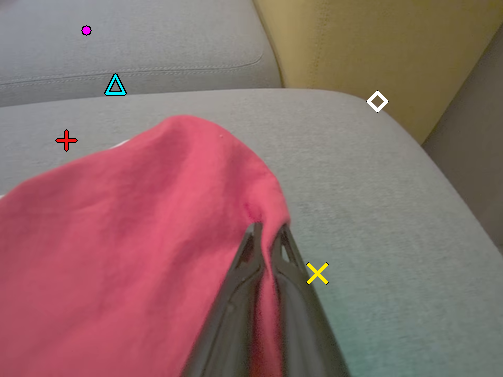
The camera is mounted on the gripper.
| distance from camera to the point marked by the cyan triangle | 42 centimeters |
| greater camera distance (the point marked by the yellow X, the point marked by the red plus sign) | The point marked by the red plus sign |
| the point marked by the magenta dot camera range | 47 centimeters |
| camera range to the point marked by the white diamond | 42 centimeters |
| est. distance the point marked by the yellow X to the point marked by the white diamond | 36 centimeters |
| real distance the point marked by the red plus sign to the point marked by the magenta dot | 35 centimeters |
